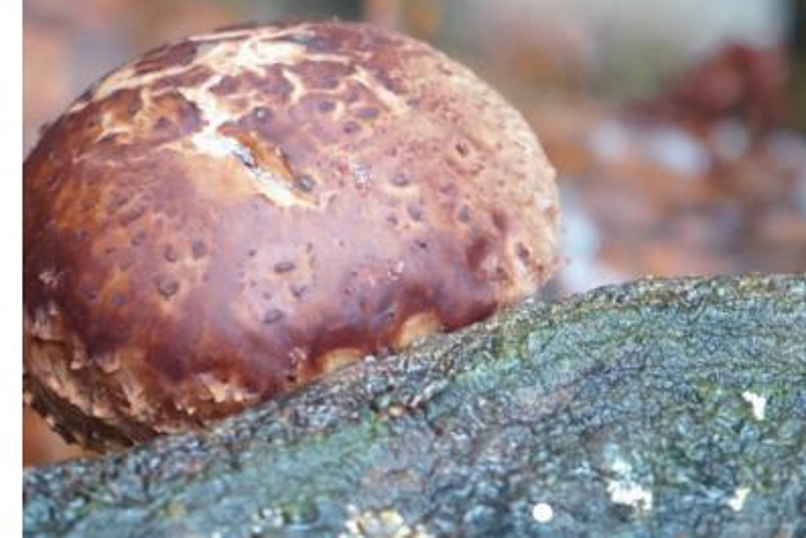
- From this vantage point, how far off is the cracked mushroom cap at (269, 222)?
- 12.6 centimetres
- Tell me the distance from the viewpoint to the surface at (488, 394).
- 11.5 centimetres
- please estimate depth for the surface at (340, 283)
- 12.6 centimetres
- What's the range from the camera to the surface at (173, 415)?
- 12.7 centimetres
